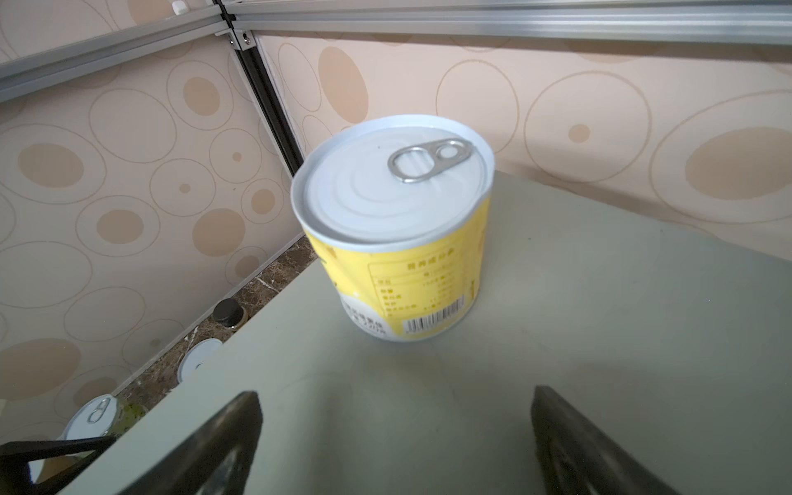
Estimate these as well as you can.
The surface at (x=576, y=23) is 0.06 metres above the work surface.
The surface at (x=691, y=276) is 0.00 metres above the work surface.
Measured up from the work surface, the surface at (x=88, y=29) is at 0.08 metres.
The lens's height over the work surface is 0.12 metres.
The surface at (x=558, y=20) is 0.06 metres above the work surface.
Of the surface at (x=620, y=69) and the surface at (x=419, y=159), the surface at (x=620, y=69) is lower.
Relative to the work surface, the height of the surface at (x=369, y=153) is 0.06 metres.
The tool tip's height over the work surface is 0.02 metres.
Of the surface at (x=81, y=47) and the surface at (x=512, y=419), the surface at (x=512, y=419) is lower.
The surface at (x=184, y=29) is 0.06 metres above the work surface.
